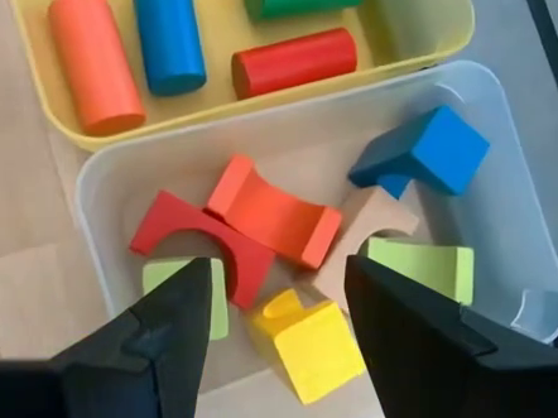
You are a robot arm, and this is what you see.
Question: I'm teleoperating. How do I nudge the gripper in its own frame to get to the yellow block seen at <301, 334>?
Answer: 1.4 cm right, 4.3 cm down, 3.7 cm forward

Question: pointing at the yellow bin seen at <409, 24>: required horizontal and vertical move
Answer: 7.8 cm right, 7.3 cm up

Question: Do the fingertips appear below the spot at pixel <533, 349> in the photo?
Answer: No

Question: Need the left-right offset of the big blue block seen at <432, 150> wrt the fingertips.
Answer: 7.4 cm right

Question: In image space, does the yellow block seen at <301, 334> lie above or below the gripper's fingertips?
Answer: Below

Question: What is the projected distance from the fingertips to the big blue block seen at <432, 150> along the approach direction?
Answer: About 8.0 cm

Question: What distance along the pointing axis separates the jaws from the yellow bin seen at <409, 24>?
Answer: About 13.7 cm

